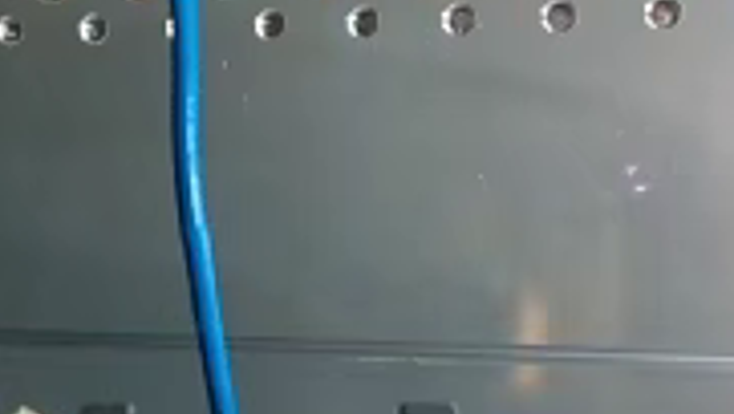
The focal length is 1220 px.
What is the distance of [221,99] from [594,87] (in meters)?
0.078

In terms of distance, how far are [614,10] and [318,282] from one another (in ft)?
0.270

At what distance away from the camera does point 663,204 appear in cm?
25.8

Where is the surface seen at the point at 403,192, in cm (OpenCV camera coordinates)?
(0.8, -0.3, 26.4)

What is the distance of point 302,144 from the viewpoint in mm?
266

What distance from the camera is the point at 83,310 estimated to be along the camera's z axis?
0.897ft

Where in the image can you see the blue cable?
(192,148)

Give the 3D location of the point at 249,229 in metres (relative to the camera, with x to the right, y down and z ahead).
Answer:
(-0.026, 0.005, 0.268)

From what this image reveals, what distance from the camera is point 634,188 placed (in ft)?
0.849

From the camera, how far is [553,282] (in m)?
0.261

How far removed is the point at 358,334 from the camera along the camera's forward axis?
266 mm

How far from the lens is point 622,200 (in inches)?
10.20

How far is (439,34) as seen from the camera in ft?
0.861

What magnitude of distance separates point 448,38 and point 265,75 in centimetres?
3.9

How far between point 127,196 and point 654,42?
11.6 centimetres
